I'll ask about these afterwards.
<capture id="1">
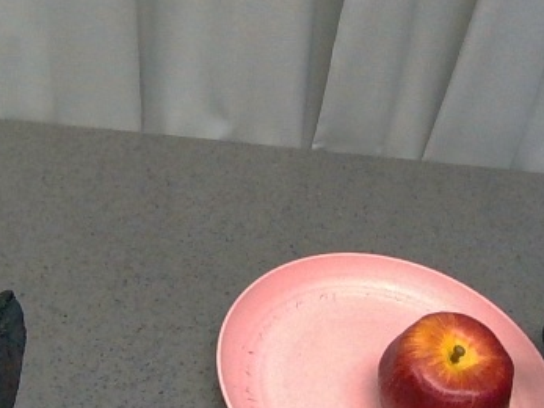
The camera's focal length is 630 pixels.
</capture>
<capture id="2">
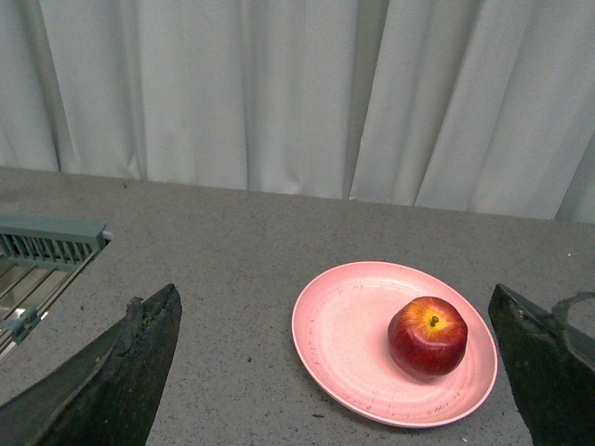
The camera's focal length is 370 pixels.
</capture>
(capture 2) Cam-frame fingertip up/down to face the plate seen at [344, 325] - Down
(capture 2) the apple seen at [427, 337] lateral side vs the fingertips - Right
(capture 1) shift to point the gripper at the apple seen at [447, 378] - Right by 4.8 in and down by 8.1 in
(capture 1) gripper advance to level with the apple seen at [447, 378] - 7.2 in
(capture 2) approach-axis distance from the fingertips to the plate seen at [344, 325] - 10.0 in
